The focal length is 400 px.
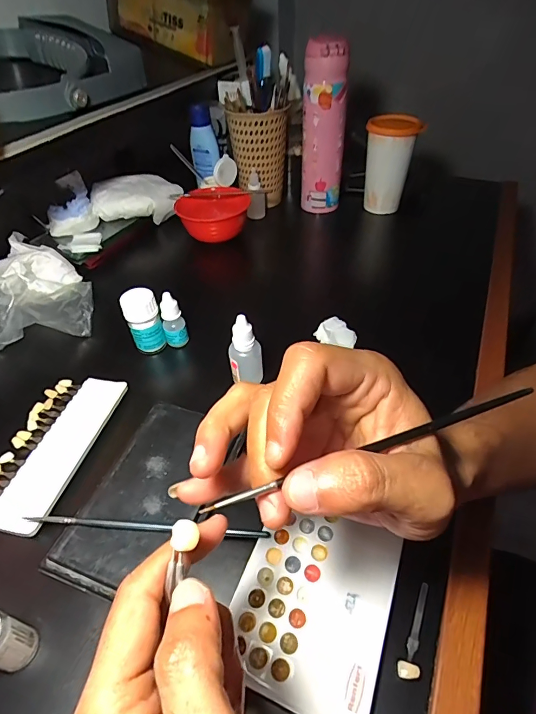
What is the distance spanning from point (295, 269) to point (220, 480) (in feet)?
2.00

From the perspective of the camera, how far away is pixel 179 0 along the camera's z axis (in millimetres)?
566

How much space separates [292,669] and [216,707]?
0.13m

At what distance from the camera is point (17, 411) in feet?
1.55

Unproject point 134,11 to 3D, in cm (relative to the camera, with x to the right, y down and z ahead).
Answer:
(-20.3, -52.7, 60.8)

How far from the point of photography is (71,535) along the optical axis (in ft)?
0.93

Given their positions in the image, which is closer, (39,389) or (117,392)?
(117,392)

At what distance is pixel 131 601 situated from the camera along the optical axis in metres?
0.15

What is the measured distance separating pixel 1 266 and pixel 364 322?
2.030ft

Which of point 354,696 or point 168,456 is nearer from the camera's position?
point 354,696

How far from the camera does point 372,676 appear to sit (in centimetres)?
22.4

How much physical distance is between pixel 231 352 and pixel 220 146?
42.3 cm

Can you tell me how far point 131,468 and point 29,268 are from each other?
0.31 meters

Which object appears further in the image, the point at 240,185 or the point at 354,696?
the point at 240,185

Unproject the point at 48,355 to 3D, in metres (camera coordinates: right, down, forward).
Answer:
(-0.286, -0.002, 0.519)

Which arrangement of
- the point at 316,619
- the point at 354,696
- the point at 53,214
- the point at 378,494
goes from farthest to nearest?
the point at 53,214 → the point at 316,619 → the point at 354,696 → the point at 378,494

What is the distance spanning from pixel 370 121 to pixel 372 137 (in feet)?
0.06

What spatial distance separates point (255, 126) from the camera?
564 mm

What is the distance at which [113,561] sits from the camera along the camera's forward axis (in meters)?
0.27

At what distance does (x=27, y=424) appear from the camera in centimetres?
36.5

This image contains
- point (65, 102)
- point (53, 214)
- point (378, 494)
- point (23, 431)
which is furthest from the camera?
point (53, 214)

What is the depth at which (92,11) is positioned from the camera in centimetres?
63.5

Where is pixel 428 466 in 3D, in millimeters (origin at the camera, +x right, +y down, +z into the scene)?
(63, 43, 157)
